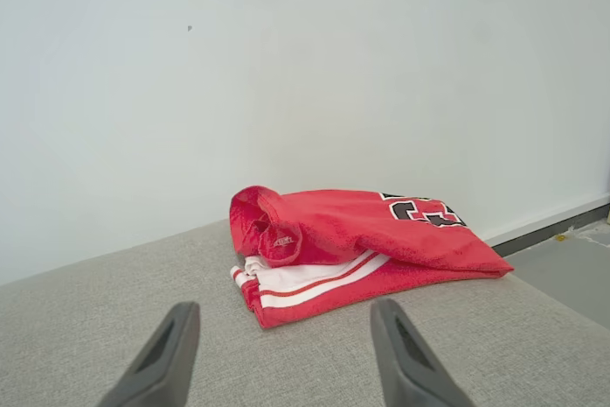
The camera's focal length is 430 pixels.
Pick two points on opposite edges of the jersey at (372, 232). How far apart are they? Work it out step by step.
Real span ≈ 20.6 cm
Opposite edges: (240, 261), (456, 214)
Span in pixels = sqrt((456 - 240)^2 + (261 - 214)^2) = 221 px
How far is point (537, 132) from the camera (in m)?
0.867
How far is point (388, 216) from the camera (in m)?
0.383
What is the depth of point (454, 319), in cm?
29.1
